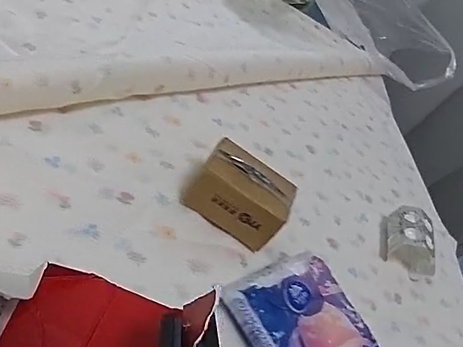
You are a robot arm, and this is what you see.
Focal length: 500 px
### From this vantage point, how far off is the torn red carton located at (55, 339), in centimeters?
That's 12.6 centimeters.

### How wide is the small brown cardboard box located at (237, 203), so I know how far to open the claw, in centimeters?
Something like 4.7 centimeters.

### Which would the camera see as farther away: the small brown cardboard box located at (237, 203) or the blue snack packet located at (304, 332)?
The more distant is the small brown cardboard box.

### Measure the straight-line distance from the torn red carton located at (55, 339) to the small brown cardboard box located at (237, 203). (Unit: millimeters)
Close to 124 millimeters.

